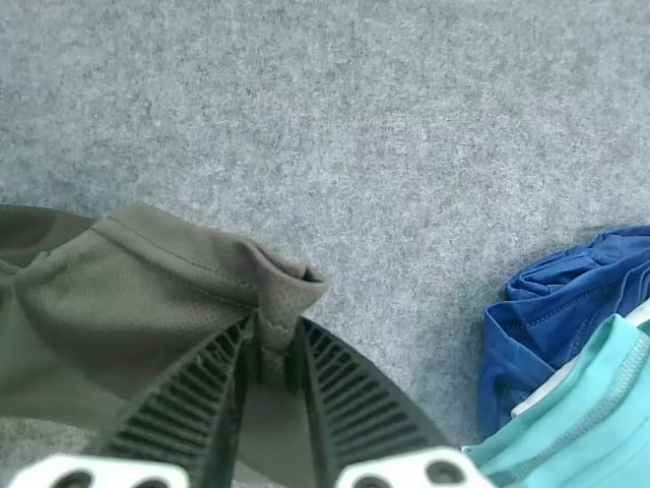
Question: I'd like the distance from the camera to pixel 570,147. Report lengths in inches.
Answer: 11.5

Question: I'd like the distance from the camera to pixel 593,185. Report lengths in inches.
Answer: 11.4

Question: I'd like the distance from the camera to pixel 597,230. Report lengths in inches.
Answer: 11.3

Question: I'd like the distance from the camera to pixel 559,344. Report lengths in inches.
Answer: 10.0

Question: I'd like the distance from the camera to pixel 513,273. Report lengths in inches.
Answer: 10.9

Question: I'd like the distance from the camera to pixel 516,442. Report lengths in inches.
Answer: 8.2

